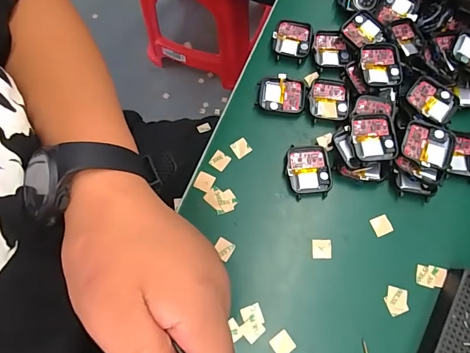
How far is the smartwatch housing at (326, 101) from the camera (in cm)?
34.8
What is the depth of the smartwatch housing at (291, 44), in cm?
36.9
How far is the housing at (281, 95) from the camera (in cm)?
34.9
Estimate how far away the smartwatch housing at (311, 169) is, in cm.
32.6
